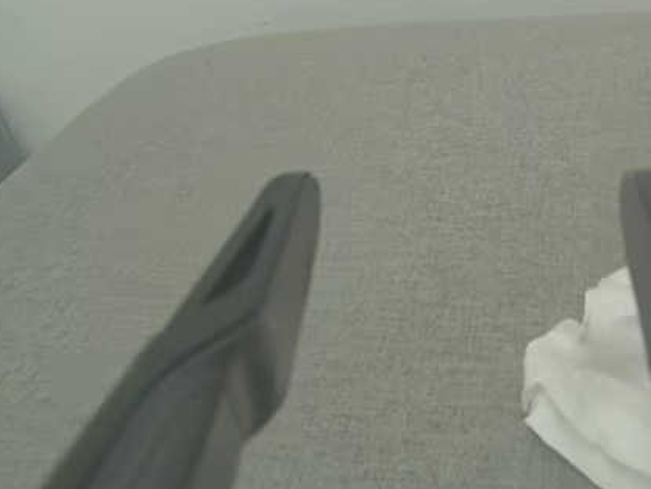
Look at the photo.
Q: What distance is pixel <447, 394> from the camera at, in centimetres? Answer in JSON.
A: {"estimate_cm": 24.7}
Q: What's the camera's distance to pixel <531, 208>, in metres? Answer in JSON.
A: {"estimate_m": 0.300}
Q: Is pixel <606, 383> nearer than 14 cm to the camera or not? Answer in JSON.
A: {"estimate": false}
